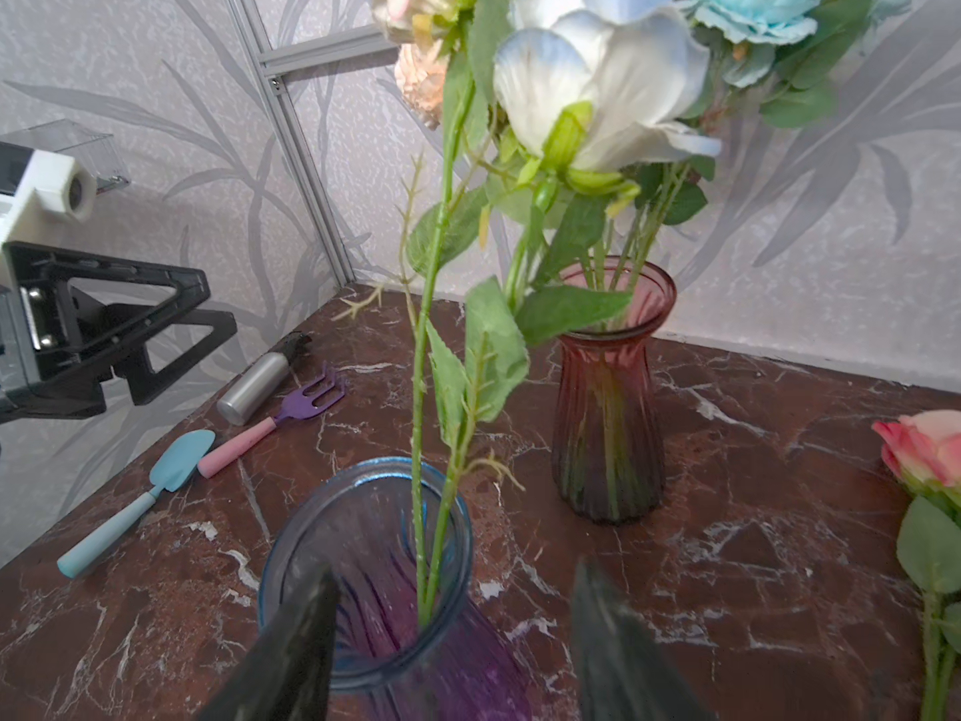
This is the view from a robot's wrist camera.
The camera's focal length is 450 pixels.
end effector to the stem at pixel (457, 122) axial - 153 millimetres
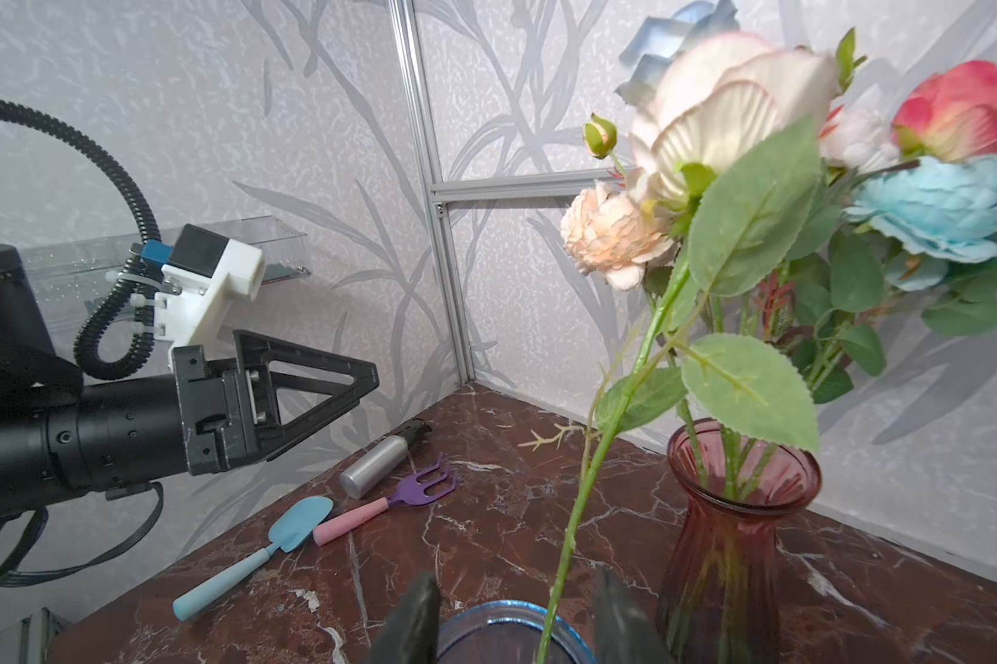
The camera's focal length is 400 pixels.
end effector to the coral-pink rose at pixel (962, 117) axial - 246 millimetres
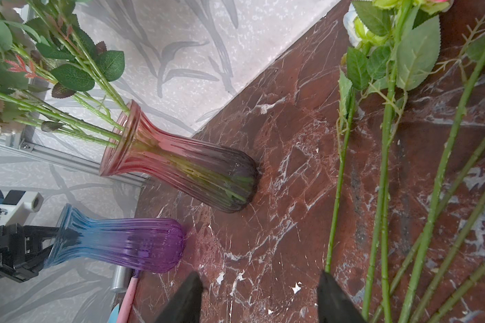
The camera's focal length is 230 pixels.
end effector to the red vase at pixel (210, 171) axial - 239 millimetres
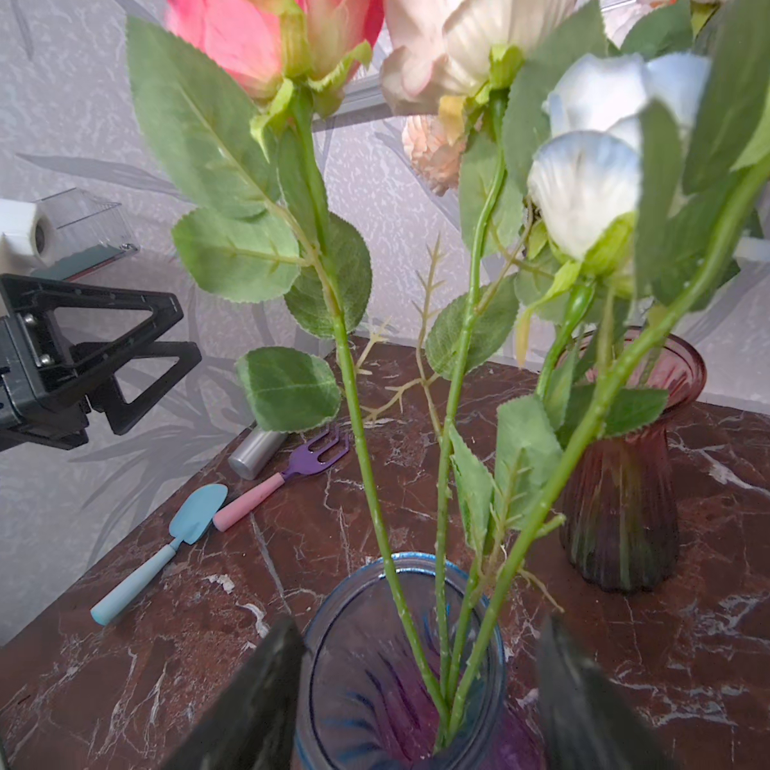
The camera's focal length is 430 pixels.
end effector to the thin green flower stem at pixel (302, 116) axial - 121 millimetres
